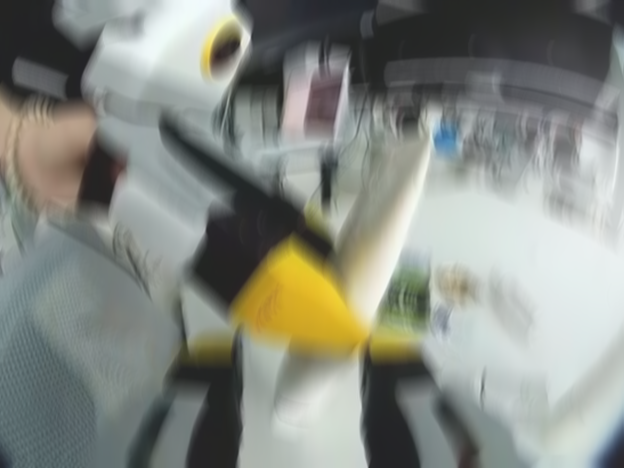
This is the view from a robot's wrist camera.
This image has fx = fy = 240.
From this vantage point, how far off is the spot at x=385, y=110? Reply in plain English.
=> The estimated depth of the spot at x=385, y=110 from the camera is 4.7 m.
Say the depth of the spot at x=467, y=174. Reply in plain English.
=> From where the picture was taken, the spot at x=467, y=174 is about 2.3 m away.
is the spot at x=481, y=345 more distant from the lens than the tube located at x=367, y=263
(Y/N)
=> Y.
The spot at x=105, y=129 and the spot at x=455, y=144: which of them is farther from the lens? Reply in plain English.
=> Given the spot at x=105, y=129 and the spot at x=455, y=144, the farther one from the lens is the spot at x=455, y=144.
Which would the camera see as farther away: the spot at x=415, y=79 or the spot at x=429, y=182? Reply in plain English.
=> In this photo, of the spot at x=415, y=79 and the spot at x=429, y=182, the more distant one is the spot at x=415, y=79.
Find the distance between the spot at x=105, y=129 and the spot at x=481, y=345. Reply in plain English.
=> The distance separating the spot at x=105, y=129 and the spot at x=481, y=345 is roughly 0.3 m.
